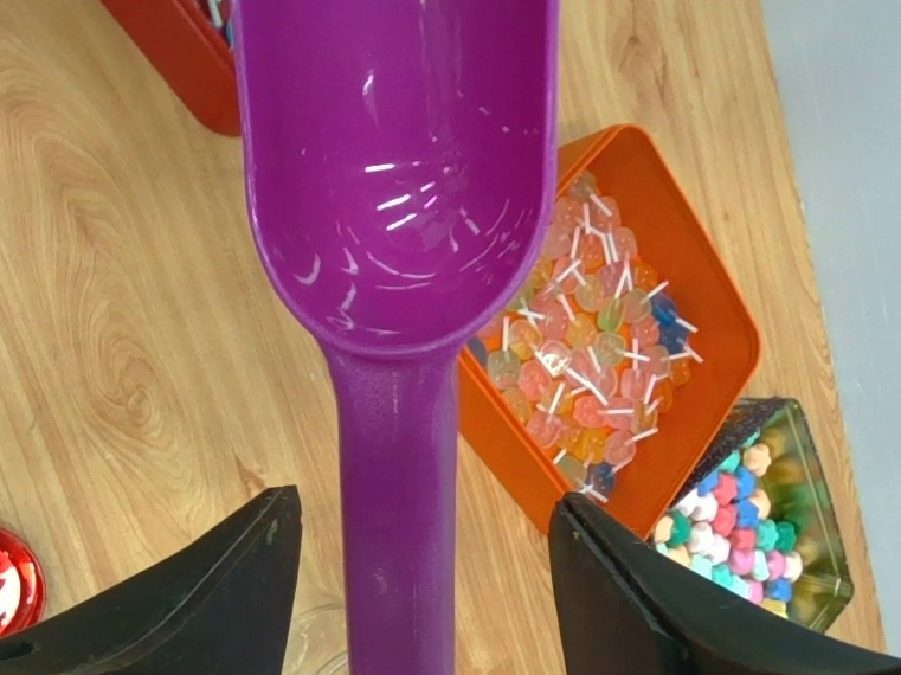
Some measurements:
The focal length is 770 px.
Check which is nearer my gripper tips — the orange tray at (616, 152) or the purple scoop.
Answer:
the purple scoop
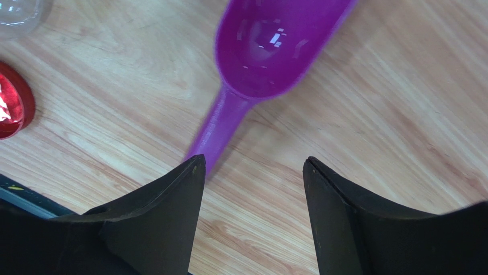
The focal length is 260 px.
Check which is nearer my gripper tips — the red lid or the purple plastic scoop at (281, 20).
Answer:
the purple plastic scoop
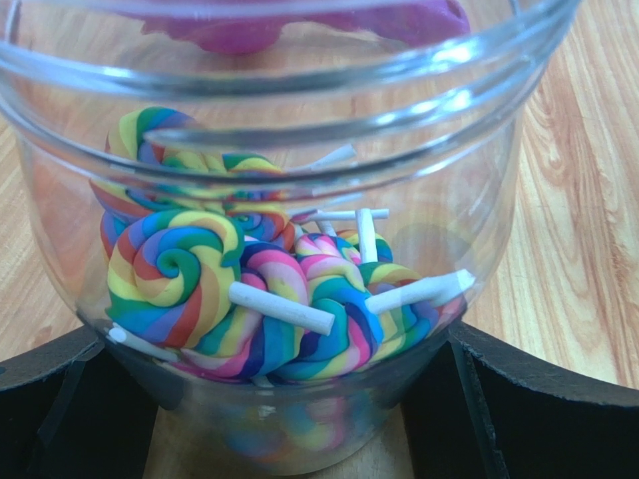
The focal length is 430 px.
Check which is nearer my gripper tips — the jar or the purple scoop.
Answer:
the jar
